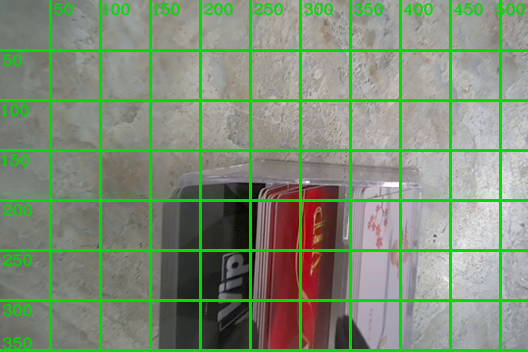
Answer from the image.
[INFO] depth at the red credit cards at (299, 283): 5.2 inches.
